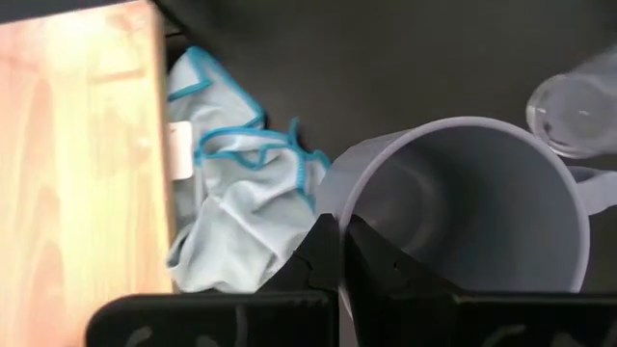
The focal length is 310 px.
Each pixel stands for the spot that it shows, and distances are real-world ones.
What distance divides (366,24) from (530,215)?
0.712 feet

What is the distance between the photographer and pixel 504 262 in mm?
127

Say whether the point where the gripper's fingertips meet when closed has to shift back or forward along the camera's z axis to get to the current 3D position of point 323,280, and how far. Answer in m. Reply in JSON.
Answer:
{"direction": "back", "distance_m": 0.047}

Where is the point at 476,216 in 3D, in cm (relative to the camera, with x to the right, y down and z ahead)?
(7.7, 1.8, 14.5)

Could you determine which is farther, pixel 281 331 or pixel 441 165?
pixel 441 165

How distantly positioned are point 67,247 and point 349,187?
276 mm

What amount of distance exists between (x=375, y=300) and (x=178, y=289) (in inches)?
9.01

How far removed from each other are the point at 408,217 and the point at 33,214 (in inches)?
12.12

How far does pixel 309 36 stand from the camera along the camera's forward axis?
0.914ft

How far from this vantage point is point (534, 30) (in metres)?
0.25

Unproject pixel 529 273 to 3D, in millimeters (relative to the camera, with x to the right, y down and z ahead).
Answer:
(82, 36, 116)

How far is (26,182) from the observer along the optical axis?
10.56 inches

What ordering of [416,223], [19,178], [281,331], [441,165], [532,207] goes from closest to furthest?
[281,331] < [532,207] < [441,165] < [416,223] < [19,178]

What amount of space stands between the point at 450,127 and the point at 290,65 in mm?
209

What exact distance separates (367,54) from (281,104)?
87mm

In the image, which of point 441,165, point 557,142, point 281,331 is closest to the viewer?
point 281,331

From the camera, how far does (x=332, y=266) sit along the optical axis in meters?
0.07

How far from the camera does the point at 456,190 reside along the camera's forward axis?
0.15 metres

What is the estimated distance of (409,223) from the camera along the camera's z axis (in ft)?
0.57

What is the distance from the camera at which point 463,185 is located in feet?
0.48

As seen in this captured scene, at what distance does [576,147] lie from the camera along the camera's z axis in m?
0.24

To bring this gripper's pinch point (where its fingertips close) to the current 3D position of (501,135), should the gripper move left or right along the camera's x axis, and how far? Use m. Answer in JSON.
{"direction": "right", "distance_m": 0.053}

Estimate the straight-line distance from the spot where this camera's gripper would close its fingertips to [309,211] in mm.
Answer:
142

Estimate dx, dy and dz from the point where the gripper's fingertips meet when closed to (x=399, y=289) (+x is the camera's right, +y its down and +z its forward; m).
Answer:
(0.007, 0.002, -0.051)

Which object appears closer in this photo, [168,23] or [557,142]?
[557,142]

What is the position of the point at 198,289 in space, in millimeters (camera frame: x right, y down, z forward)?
(-92, 92, 253)

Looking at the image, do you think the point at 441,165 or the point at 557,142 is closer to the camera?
the point at 441,165
